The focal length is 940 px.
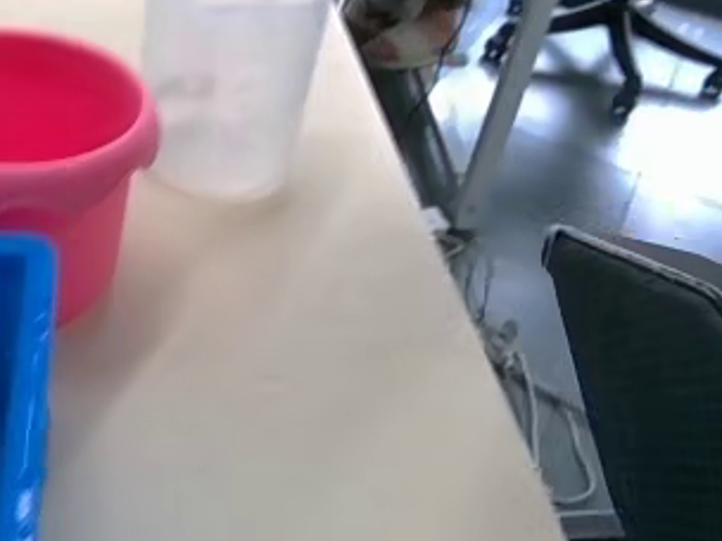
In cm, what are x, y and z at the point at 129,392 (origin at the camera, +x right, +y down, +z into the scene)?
(-8.7, 4.6, 34.4)

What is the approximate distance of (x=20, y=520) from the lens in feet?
0.691

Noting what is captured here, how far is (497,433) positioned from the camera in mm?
377

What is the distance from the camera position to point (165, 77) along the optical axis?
427 millimetres

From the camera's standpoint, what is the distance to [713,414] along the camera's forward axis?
0.260 ft

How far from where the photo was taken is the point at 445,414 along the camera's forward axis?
378mm

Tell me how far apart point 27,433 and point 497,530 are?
0.577 ft

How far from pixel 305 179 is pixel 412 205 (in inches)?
2.24

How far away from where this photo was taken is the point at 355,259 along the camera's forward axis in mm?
445

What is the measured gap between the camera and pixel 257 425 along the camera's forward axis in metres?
0.348

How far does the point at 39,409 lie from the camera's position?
0.240 meters

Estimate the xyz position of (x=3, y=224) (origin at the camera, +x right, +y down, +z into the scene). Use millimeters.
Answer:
(-121, -15, 301)

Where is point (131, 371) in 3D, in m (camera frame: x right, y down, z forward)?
(-0.088, 0.039, 0.353)

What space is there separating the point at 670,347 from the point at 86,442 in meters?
0.272

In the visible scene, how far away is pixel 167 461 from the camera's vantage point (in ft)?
1.065
